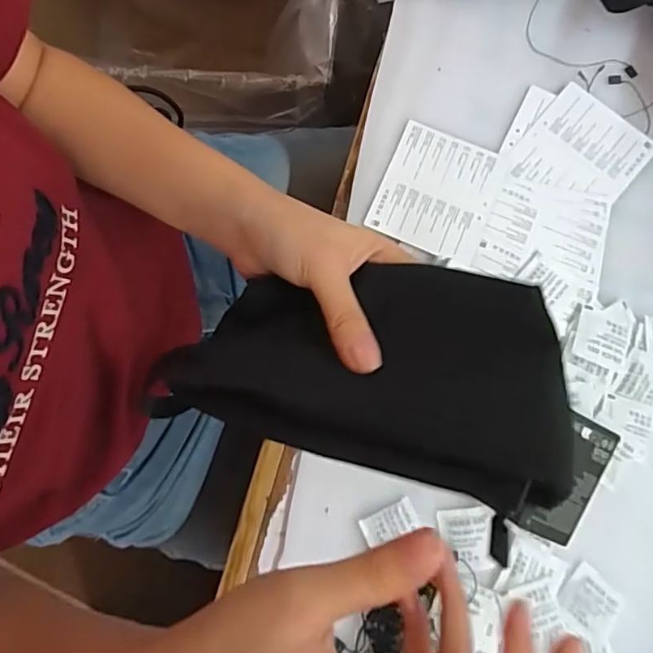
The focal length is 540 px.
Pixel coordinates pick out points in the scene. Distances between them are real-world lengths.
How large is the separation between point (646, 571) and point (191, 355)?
36.8 cm

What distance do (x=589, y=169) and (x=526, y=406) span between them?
0.303 m

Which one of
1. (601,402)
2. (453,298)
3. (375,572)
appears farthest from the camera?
(601,402)

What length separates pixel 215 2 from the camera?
1020mm

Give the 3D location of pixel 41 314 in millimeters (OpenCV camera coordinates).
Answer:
(-155, -10, 299)

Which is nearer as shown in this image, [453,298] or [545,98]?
[453,298]

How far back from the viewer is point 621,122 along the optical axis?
43.1cm

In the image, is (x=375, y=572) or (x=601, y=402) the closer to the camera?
(x=375, y=572)

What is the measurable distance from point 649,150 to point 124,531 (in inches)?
21.54

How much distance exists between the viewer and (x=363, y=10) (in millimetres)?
632

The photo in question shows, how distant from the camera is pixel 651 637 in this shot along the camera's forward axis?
428 millimetres

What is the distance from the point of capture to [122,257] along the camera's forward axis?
1.171ft

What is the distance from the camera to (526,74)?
1.421 ft

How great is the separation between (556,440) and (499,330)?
0.050 metres

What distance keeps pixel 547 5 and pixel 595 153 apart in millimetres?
142

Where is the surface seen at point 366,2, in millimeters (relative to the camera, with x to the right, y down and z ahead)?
(52, -417, 626)

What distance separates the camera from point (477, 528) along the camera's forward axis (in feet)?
1.405

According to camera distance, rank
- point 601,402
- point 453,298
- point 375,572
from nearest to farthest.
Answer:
point 375,572
point 453,298
point 601,402

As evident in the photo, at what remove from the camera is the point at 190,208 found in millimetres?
316

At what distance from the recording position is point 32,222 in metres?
0.269

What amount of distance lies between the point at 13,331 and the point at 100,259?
3.40 inches

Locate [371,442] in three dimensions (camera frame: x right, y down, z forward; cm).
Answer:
(1.9, 4.4, 23.7)

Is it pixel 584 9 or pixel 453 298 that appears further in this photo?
pixel 584 9
